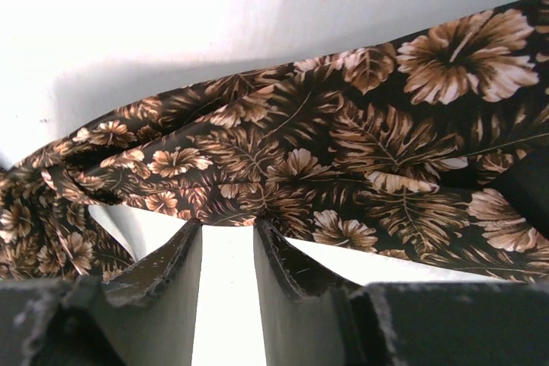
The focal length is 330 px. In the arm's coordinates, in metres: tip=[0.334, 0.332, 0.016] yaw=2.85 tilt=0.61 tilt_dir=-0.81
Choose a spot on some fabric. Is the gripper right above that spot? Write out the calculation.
Fabric: at (352, 144)
Spot straight below the gripper: (226, 222)
Error right in the image ≈ 0.045 m
Error up in the image ≈ 0.051 m
Image right, in the arm's axes = (cos(yaw), sin(yaw)) = (cos(2.85), sin(2.85)) = (-0.958, 0.287)
Image up, in the arm's axes = (-sin(yaw), cos(yaw)) = (-0.287, -0.958)
Move = error right * image right + error up * image up = 0.045 * (-0.958, 0.287) + 0.051 * (-0.287, -0.958) = (-0.058, -0.036) m
New position = tip + move = (0.334, 0.332) + (-0.058, -0.036) = (0.276, 0.296) m
Length of the move = sqrt((-0.058)^2 + (-0.036)^2) = 0.068 m
Lined up (within 0.02 m)? 0.068 >= 0.02, so no
